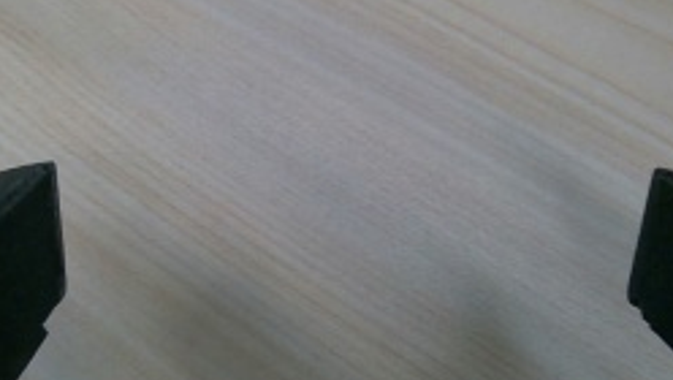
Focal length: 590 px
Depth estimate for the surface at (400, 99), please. Looking through the camera, the surface at (400, 99) is about 136 millimetres away.
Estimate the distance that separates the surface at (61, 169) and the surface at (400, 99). The segment joining the surface at (61, 169) and the surface at (400, 99) has a length of 77 millimetres.
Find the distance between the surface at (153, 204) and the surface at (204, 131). The Euclidean distance from the surface at (153, 204) to the surface at (204, 131) measures 20 millimetres.
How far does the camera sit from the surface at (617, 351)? From the lens, the surface at (617, 351) is about 125 millimetres away.
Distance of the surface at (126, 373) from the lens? Along the camera's viewing axis, the surface at (126, 373) is 113 millimetres out.
